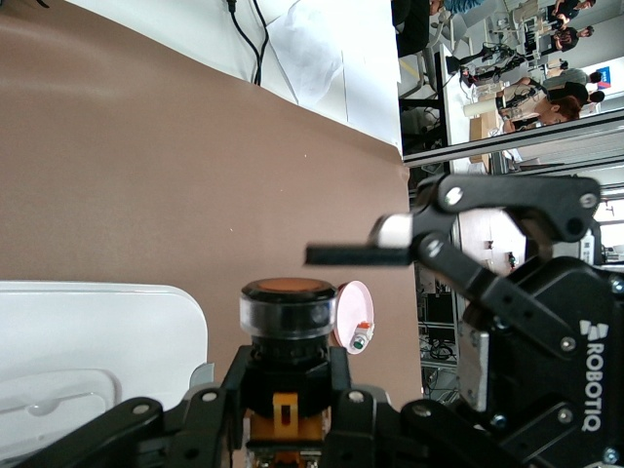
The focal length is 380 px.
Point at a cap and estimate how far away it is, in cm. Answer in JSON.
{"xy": [287, 289], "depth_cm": 13.5}
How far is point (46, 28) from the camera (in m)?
0.450
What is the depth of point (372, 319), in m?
1.014
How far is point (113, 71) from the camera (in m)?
0.511
